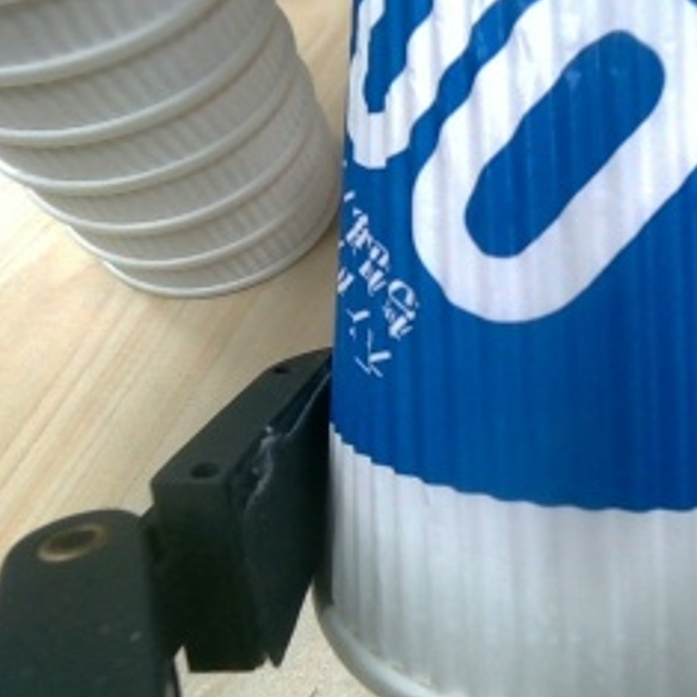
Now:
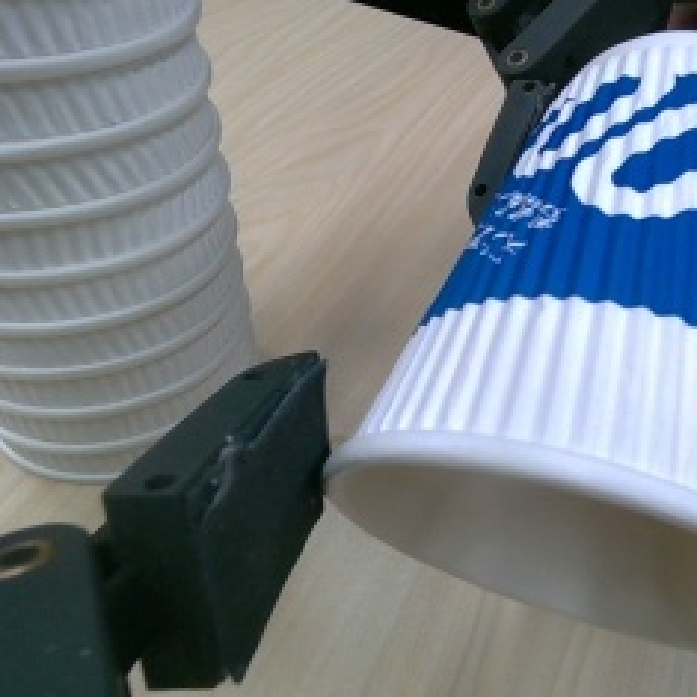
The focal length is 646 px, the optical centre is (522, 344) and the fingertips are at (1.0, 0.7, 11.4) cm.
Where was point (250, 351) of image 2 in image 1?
[324, 144]
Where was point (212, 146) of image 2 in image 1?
out of view
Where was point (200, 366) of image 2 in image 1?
[267, 165]
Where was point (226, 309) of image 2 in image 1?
[284, 94]
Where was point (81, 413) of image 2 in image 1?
[158, 227]
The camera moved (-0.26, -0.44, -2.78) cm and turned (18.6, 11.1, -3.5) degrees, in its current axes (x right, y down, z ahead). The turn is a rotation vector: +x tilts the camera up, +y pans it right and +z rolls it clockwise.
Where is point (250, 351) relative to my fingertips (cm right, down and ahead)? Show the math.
Same point in image 1: (324, 144)
Lens distortion: small
Corrected for the turn = (324, 144) rotated by (-18.6, -11.1, 3.5) degrees = (197, 338)
Parallax in x = 197 - 250 = -53 px
Pixels from centre = 197 - 522 = -325 px
Depth = (focal length × move right - pixels from centre × move ahead) / parallax = (646 × (-0.26) - (-325) × (-2.78)) / (-53) = (-167.96 - 903.5) / (-53) = -1071.46 / (-53) = 20.2 cm
Right of the camera = (x - centre x) × depth / focal length = (250 - 522) × 20.2 / 646 = -8.5 cm
Down from the camera = (y - centre y) × depth / focal length = (351 - 344) × 20.2 / 646 = 0.2 cm
Offset = (right, down, depth) - fingertips = (-8.5, 0.2, 20.2) - (1.0, 0.7, 11.4) = (-9.5, -0.5, 8.8) cm
Is that point where the fingertips would close? no
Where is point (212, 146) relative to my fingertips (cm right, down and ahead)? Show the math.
Same point in image 1: out of view, so can't triangulate
Depth ≈ 15.7 cm
Right of the camera = (x - centre x) × depth / focal length = (212 - 522) × 15.7 / 646 = -7.5 cm
Down from the camera = (y - centre y) × depth / focal length = (146 - 344) × 15.7 / 646 = -4.8 cm
Offset = (right, down, depth) - fingertips = (-7.5, -4.8, 15.7) - (1.0, 0.7, 11.4) = (-8.5, -5.5, 4.3) cm
Is that point where the fingertips would close? no
